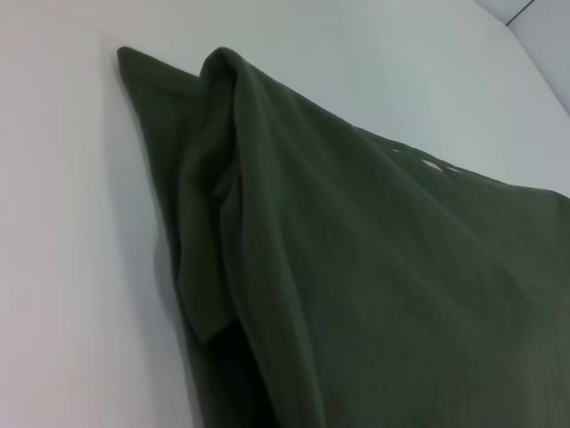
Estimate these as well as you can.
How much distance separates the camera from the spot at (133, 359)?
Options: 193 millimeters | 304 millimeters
193 millimeters
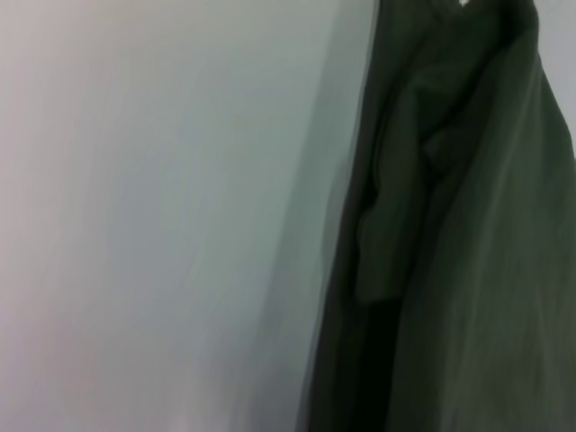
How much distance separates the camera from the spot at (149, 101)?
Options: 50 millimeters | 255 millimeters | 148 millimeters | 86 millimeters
148 millimeters
